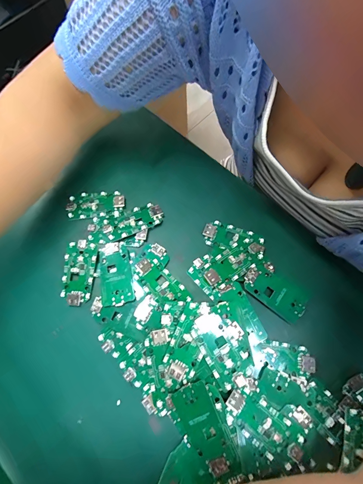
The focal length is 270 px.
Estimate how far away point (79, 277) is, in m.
0.269
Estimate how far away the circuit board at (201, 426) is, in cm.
21.5
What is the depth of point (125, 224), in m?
0.290
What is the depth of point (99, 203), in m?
0.302
